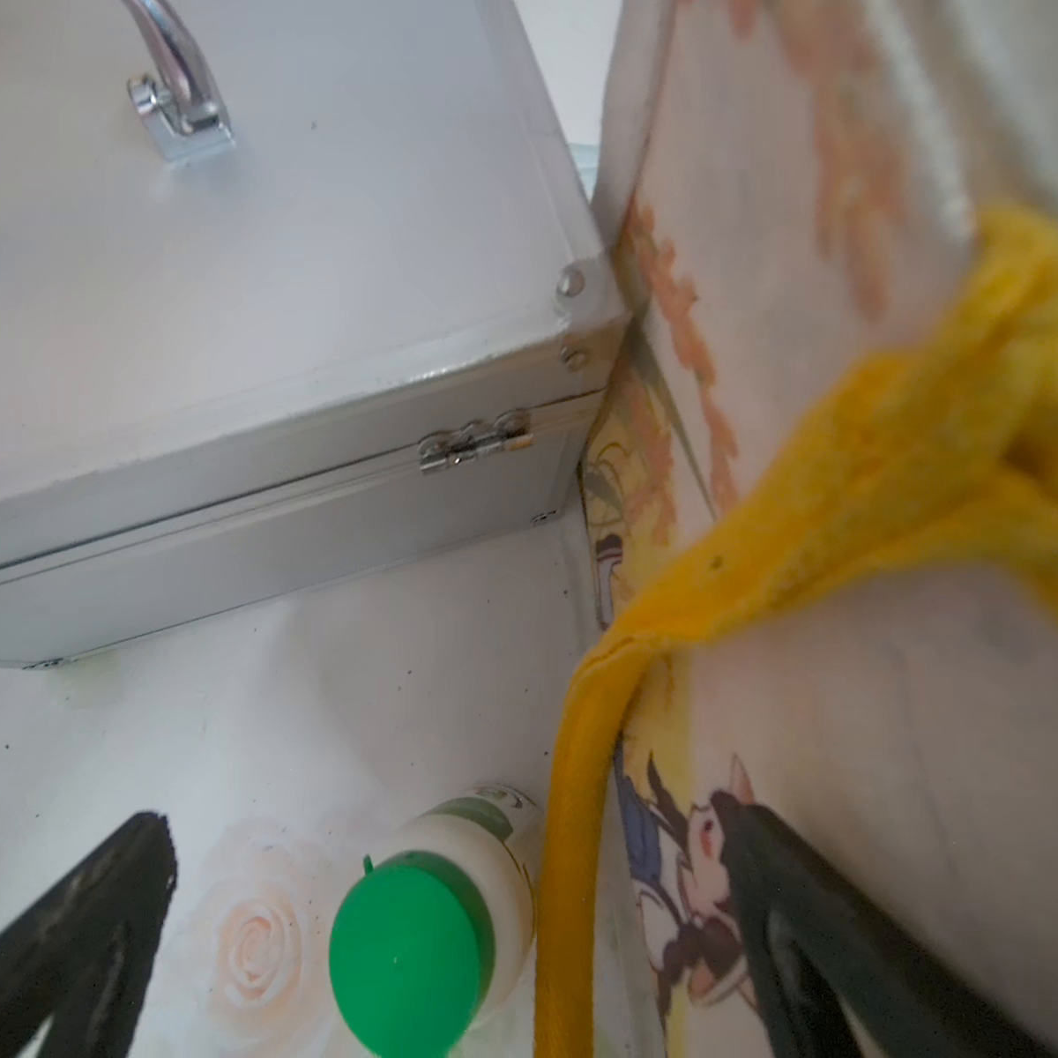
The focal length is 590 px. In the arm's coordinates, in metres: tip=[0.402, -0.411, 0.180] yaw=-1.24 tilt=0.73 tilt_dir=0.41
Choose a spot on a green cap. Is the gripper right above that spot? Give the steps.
Green cap: pixel (412, 953)
Where the gripper would land: (484, 743)
Offset right in the picture ≈ -0.016 m
Offset up in the picture ≈ -0.037 m
Picture right, in the arm's axes = (cos(yaw), sin(yaw)) = (cos(-1.24), sin(-1.24)) = (0.325, -0.946)
Picture up, in the arm's axes = (-sin(yaw), cos(yaw)) = (0.946, 0.325)
Move = offset right × picture right + offset up × picture up = -0.016 × (0.325, -0.946) + (-0.037) × (0.946, 0.325) = (-0.040, 0.003) m
New position = tip + move = (0.402, -0.411) + (-0.040, 0.003) = (0.362, -0.408) m
Distance to move = √((-0.040)² + 0.003²) = 0.040 m
Lined up (within 0.02 m)? 0.040 ≥ 0.02, so no
